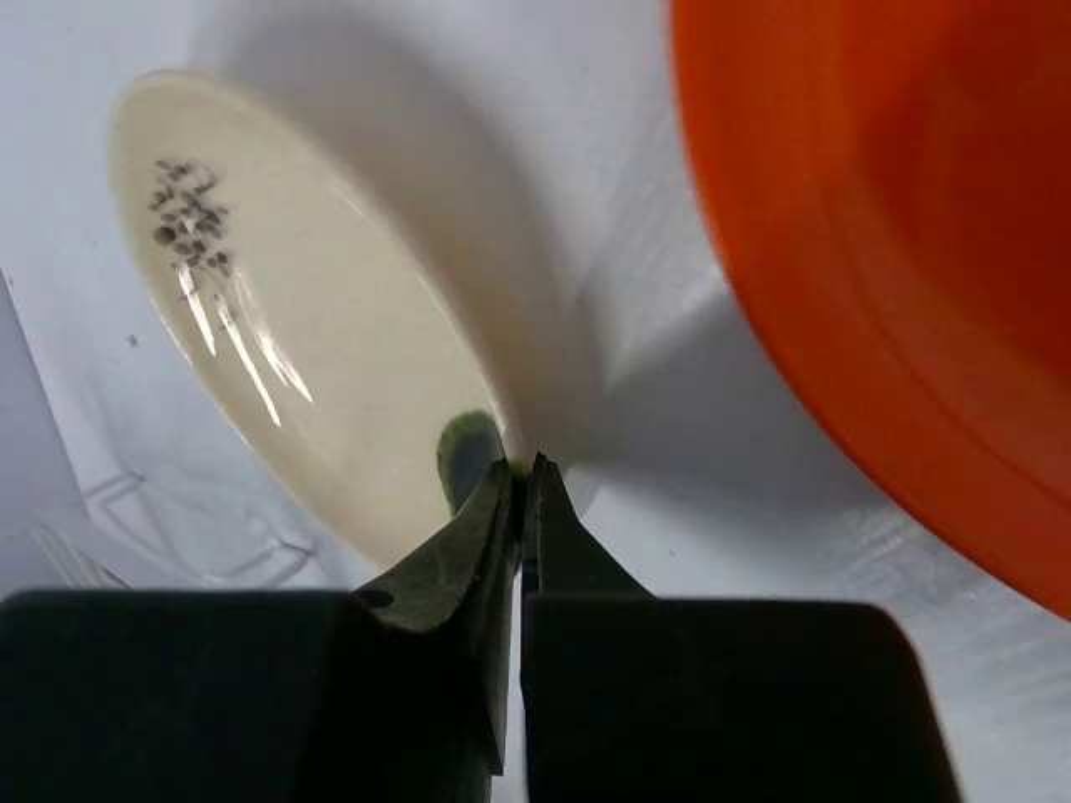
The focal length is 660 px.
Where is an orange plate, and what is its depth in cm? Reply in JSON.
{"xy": [879, 146], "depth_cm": 7.8}
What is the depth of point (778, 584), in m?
0.13
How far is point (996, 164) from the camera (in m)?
0.07
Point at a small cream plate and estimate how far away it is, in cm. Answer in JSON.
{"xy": [310, 318], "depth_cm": 19.1}
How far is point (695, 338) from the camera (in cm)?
11.6
